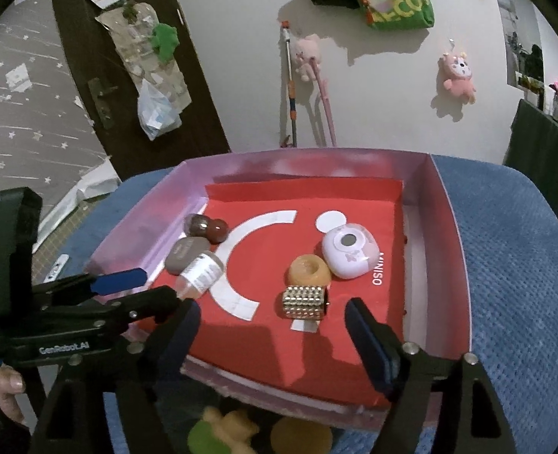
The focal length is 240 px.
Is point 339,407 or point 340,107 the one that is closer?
point 339,407

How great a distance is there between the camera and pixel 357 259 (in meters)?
0.17

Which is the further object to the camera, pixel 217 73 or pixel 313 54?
pixel 217 73

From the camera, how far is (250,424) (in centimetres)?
10.5

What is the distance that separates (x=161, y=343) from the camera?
0.07m

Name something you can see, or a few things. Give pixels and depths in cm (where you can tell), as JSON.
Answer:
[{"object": "gold cylinder", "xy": [303, 301], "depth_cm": 15.8}, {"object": "green-yellow toy", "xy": [222, 438], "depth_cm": 9.0}, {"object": "blue textured cushion", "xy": [518, 280]}, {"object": "orange disc", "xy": [302, 438], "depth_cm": 9.1}]

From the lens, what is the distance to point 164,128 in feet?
3.04

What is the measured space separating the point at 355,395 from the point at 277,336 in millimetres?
76

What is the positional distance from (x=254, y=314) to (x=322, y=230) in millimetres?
109

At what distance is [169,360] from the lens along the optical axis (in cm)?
6.7

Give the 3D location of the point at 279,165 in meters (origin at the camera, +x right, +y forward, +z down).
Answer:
(0.000, 0.265, -0.071)

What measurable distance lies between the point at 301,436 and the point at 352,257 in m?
0.13

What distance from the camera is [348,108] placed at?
1.08 m

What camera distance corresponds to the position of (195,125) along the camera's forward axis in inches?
48.73

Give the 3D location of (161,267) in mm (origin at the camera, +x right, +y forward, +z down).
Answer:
(-144, 257, 48)

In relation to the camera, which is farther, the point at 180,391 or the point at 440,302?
the point at 180,391

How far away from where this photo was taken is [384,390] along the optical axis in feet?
0.20

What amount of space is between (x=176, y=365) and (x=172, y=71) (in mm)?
1359
